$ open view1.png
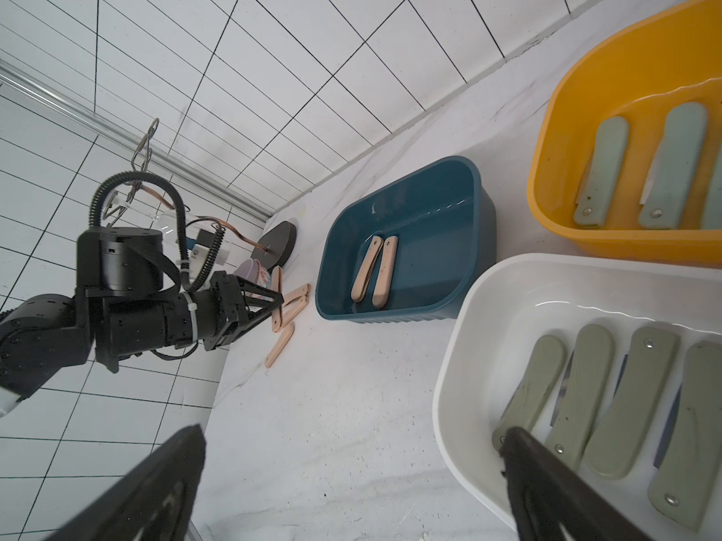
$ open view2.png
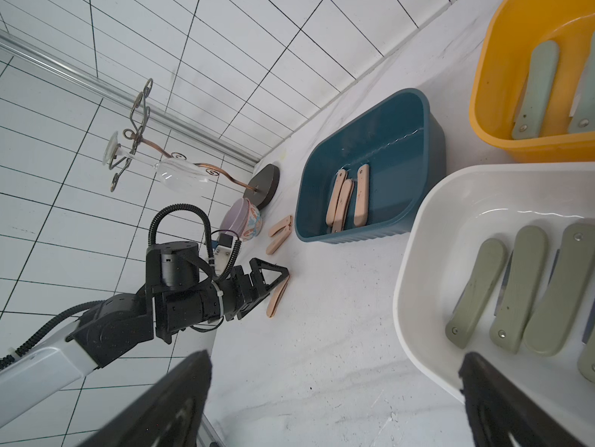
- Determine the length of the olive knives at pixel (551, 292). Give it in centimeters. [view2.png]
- Roughly 9.9 cm
